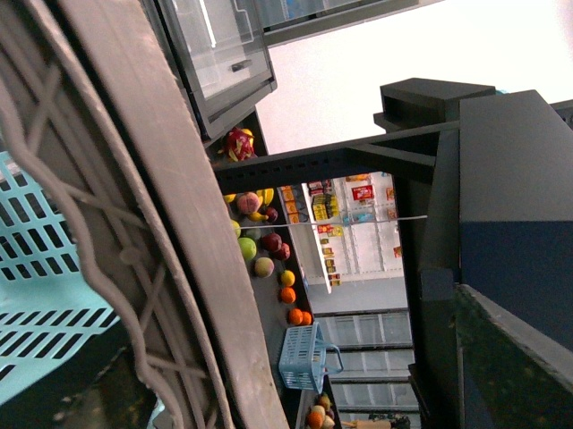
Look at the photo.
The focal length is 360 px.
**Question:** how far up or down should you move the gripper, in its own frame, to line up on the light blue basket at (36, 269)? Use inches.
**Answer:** You'd move 4.6 inches down.

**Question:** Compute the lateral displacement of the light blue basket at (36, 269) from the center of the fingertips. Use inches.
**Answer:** Maybe 8.6 inches left.

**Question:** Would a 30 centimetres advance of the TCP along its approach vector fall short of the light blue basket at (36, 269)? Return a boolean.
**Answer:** False

